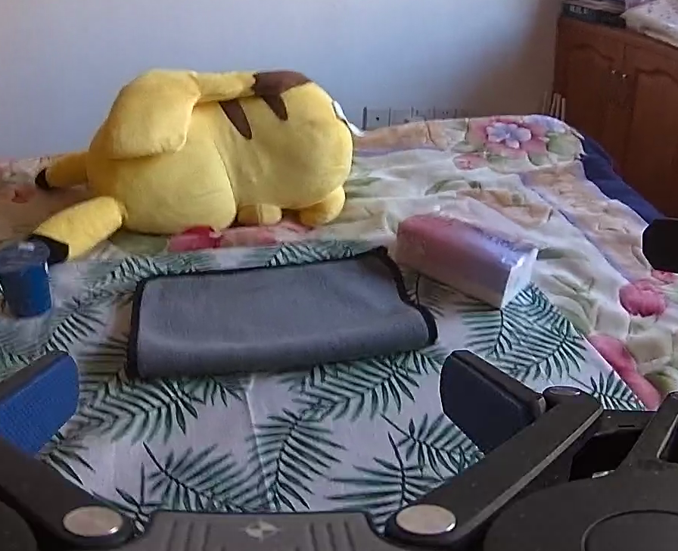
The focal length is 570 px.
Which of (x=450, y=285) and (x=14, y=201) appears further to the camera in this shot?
(x=14, y=201)

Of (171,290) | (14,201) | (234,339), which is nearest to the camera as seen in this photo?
(234,339)

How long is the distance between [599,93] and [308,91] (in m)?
1.310

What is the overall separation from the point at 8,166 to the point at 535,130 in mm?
1056

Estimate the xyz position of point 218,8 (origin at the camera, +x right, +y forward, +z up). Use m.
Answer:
(-0.346, 1.519, 0.794)

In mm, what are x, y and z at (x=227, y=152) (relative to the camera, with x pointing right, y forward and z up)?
(-149, 738, 166)

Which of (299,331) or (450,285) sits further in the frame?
(450,285)

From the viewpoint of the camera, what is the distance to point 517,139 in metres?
1.092

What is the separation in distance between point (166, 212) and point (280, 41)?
111.2 centimetres

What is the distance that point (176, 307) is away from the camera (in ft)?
1.839

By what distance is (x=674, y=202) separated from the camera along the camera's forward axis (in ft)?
4.640

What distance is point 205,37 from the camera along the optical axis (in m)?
1.557

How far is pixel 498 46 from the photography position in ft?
5.865

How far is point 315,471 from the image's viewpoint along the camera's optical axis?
40.7cm

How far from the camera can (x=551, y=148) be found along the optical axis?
106.5cm

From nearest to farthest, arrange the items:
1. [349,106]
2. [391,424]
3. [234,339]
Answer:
[391,424], [234,339], [349,106]

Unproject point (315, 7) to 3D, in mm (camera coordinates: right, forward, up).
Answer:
(-55, 1589, 815)

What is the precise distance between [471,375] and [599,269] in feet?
2.261

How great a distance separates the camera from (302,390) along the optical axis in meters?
0.483

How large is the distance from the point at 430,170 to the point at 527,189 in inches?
6.96

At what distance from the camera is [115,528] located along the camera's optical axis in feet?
0.189

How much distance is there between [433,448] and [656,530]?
15.36 inches

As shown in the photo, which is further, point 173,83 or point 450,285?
point 173,83
